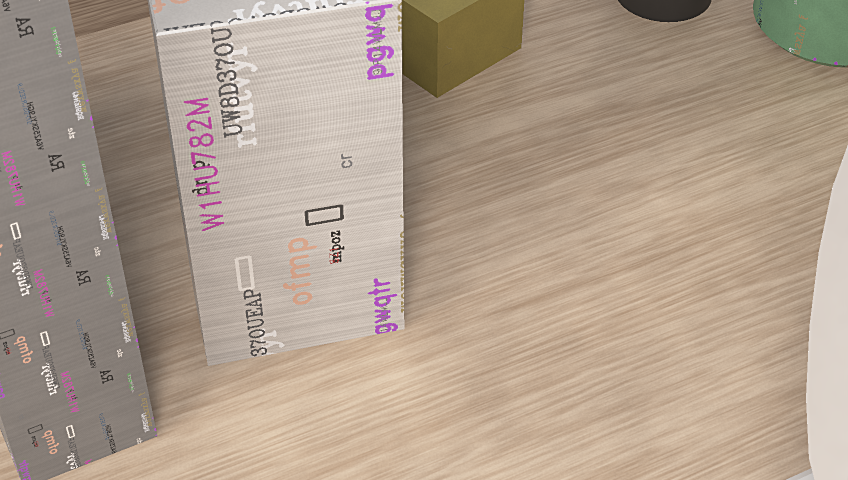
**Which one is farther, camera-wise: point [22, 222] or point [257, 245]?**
point [257, 245]

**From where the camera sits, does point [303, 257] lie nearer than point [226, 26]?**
no

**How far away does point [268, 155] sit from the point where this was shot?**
560 mm

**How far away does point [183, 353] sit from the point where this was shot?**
641 mm

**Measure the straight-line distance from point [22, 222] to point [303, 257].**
135 mm

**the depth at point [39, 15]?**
451 mm

